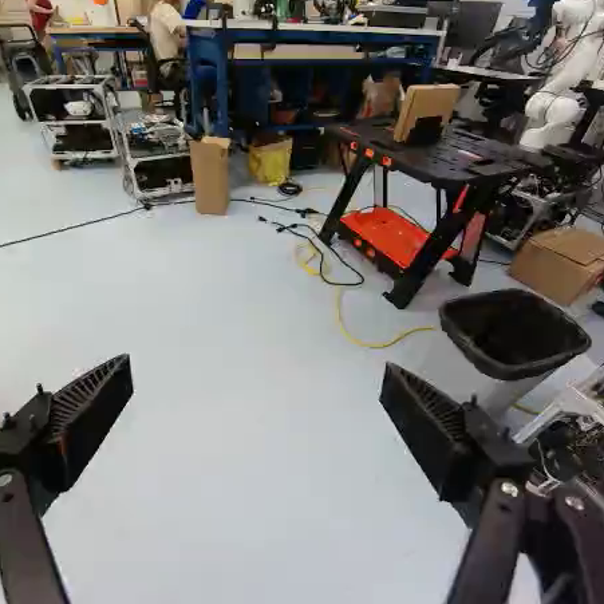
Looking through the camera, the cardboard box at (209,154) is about two hundred six centimetres away.
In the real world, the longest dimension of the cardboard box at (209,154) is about forty-nine centimetres.
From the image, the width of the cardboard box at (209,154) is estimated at twenty-four centimetres.
